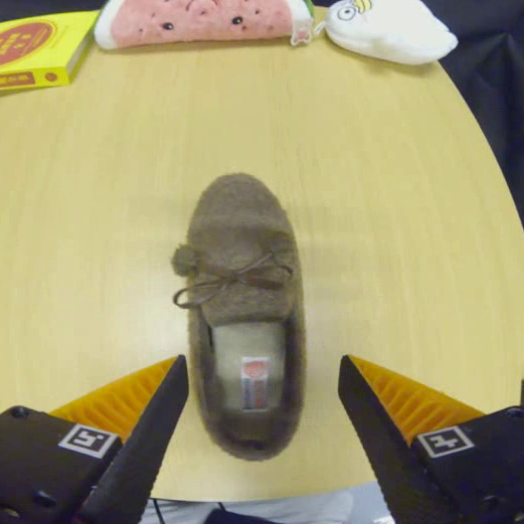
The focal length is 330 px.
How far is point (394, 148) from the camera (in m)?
0.37
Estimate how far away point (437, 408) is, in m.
0.09
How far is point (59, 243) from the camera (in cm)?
25.6
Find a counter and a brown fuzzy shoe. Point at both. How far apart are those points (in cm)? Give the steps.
Counter: pixel (75, 205), depth: about 27.5 cm
Brown fuzzy shoe: pixel (243, 311), depth: about 19.9 cm
Difference in the image plane: about 19.4 cm
Depth difference = 27.5 - 19.9 = 7.6 cm
Distance = sqrt(difference in the image plane^2 + depth difference^2) = sqrt(19.4^2 + 7.6^2) = 20.8 cm
